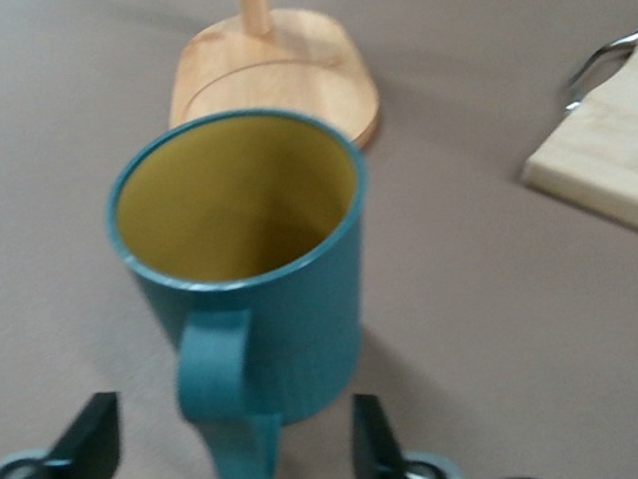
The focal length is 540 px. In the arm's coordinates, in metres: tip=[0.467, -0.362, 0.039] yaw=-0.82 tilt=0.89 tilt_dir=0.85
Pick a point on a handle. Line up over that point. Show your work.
Handle: pixel (230, 400)
Going straight down, the gripper lands at: (235, 435)
Error right in the image ≈ 0.004 m
Error up in the image ≈ -0.006 m (measured parallel to the ground, though from here the point appears above the landing spot)
Image right, in the arm's axes = (cos(yaw), sin(yaw)) = (cos(-0.82), sin(-0.82)) = (0.682, -0.731)
Image up, in the arm's axes = (-sin(yaw), cos(yaw)) = (0.731, 0.682)
Move = error right × image right + error up × image up = 0.004 × (0.682, -0.731) + (-0.006) × (0.731, 0.682) = (-0.002, -0.007) m
Goal = tip + move = (0.467, -0.362) + (-0.002, -0.007) = (0.465, -0.369) m
Length of the move = √((-0.002)² + (-0.007)²) = 0.007 m
Lined up before moving (within 0.02 m)? 0.007 < 0.02, so yes
